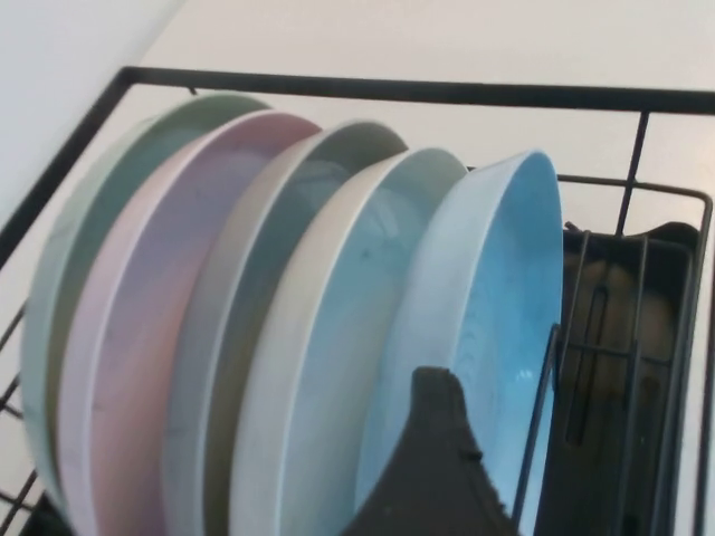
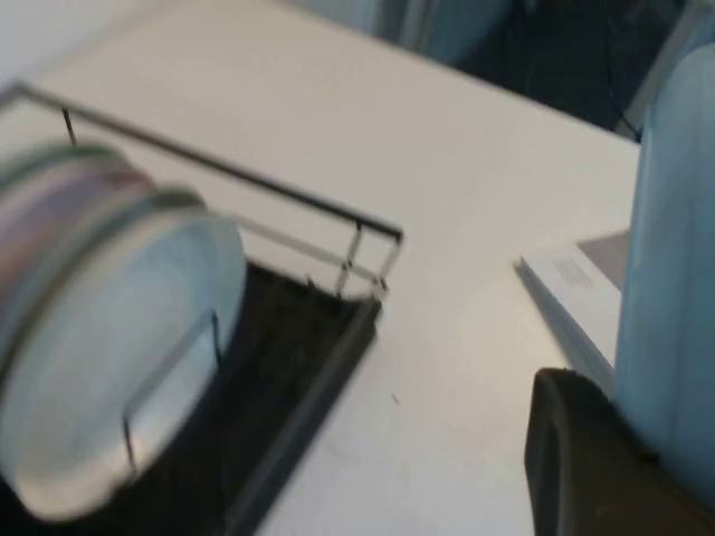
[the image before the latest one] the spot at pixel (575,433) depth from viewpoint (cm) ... 30.5
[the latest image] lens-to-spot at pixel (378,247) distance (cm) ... 56.4
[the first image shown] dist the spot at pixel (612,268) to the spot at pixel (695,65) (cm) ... 15.4
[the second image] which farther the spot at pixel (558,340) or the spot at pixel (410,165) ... spot at pixel (410,165)
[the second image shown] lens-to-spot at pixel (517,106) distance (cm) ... 69.4
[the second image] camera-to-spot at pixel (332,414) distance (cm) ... 46.1
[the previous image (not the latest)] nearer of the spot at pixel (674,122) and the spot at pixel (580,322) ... spot at pixel (580,322)
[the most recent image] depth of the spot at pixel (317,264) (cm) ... 54.6
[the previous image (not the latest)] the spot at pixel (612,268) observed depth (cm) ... 34.4
